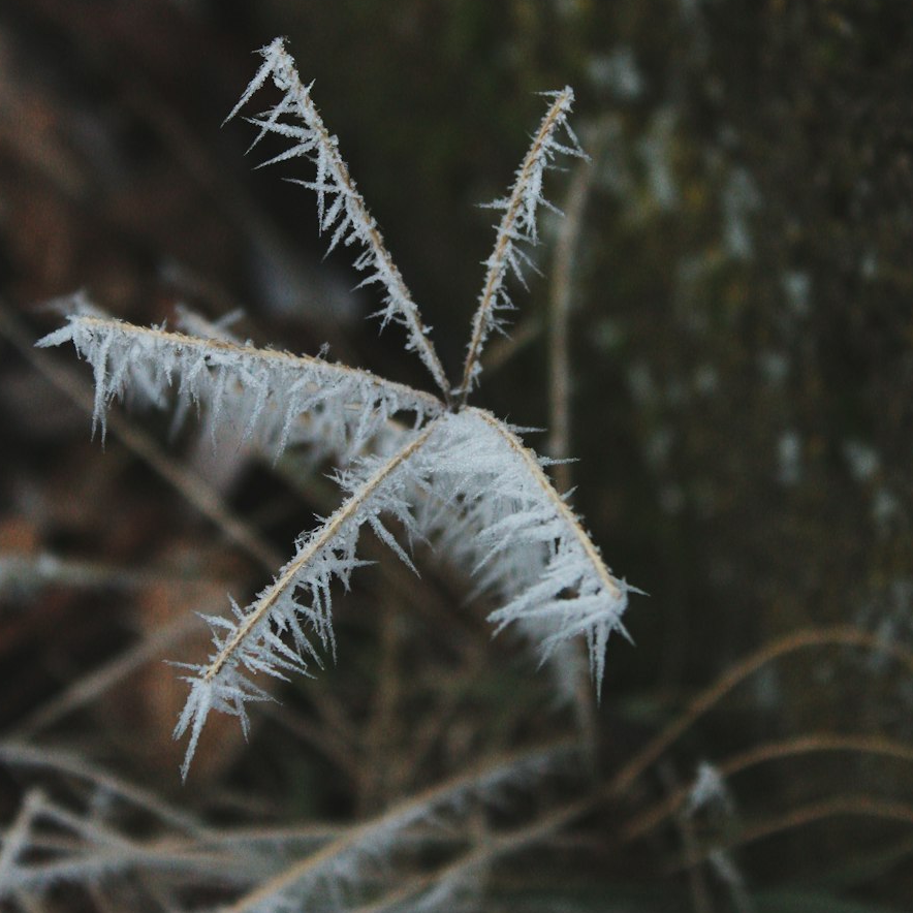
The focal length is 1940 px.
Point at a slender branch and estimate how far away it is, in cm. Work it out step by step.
Location: (342, 198)
Edge pixels: (264, 50), (449, 394)
Size in the image = √((449 − 264)² + (394 − 50)²) = 391 px
True size ≈ 3.7 cm
Distance = focal length × true size / size in the image = 1940 × 3.7 / 391 = 18.4 cm
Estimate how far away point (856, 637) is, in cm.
24.6
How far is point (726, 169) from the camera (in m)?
0.248
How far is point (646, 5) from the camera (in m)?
0.253
